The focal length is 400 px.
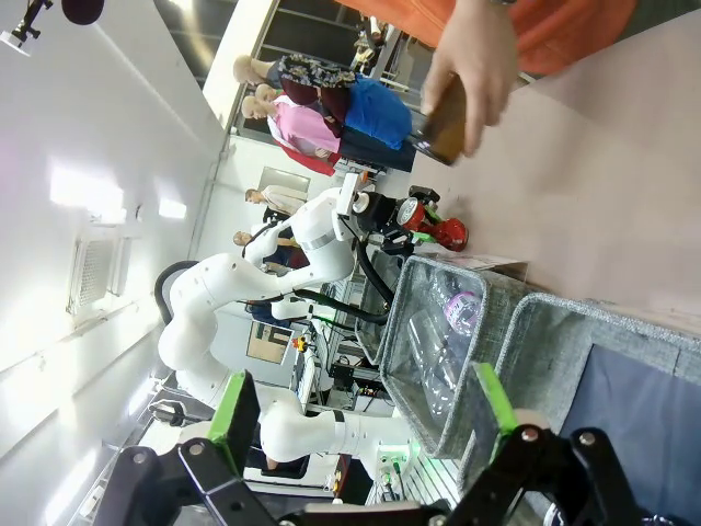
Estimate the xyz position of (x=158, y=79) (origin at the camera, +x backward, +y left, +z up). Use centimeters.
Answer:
(-286.1, 166.1, 163.9)

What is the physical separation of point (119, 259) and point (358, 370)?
2200mm

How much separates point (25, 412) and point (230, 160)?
15.146ft

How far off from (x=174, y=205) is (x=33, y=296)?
258.3cm

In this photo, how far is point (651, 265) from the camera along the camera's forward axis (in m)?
0.29

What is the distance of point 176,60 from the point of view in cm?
309.6

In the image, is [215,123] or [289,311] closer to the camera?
[289,311]

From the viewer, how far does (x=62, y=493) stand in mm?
2191

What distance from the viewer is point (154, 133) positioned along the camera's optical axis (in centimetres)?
318.9

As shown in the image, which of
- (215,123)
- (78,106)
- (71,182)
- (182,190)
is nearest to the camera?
(78,106)

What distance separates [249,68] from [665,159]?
225.6 centimetres

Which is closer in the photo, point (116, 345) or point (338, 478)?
point (338, 478)

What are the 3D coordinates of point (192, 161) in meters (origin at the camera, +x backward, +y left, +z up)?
(-4.514, 1.967, 1.340)

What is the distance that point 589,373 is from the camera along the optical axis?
0.32m

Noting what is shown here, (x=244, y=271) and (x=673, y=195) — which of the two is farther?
(x=244, y=271)

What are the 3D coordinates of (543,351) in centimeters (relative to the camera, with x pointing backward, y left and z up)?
(-36.1, -19.3, -8.1)

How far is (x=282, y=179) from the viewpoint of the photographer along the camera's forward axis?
5706 mm

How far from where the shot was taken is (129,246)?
10.390ft

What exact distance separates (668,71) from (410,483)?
1.00 meters

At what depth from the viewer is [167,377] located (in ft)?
15.94

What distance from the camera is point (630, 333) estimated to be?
278 mm

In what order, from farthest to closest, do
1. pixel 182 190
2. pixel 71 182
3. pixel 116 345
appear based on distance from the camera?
pixel 182 190 → pixel 116 345 → pixel 71 182

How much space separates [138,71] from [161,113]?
29.32 inches
